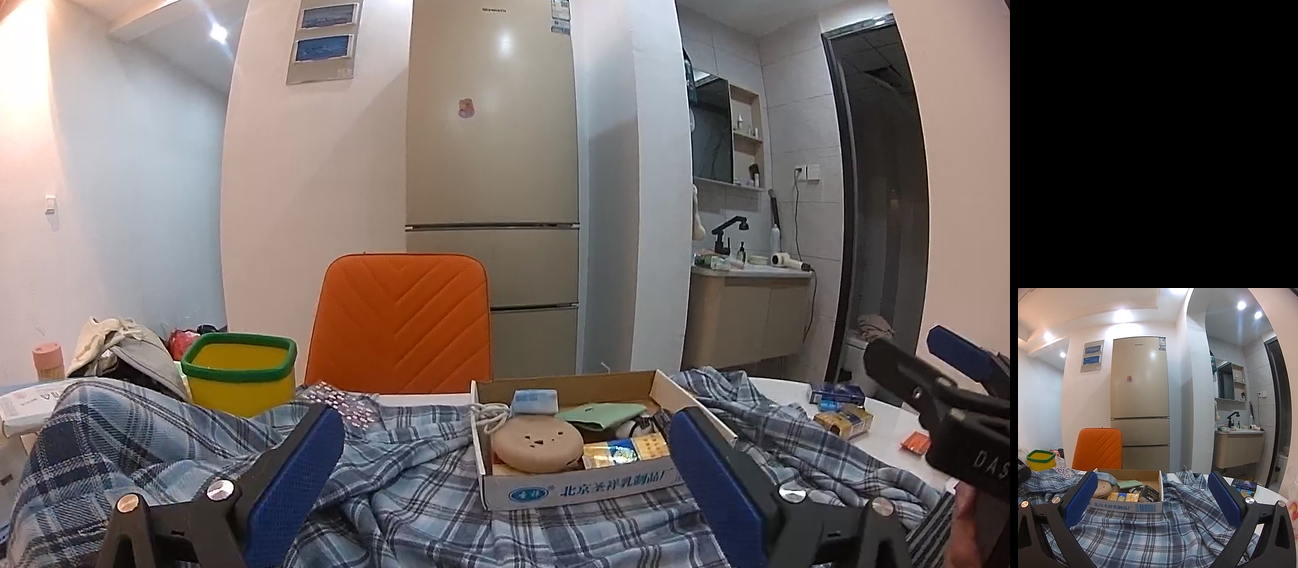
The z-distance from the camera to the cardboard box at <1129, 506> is twenty-seven centimetres.
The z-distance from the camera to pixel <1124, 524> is twenty-two centimetres.
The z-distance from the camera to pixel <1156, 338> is one hundred eight centimetres.
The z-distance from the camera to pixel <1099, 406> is one hundred fifty-seven centimetres.
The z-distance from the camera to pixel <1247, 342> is one hundred fifty-one centimetres.
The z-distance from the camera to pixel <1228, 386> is one hundred sixty-five centimetres.
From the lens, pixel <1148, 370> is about one hundred ten centimetres away.
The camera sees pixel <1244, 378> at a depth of one hundred sixty-eight centimetres.
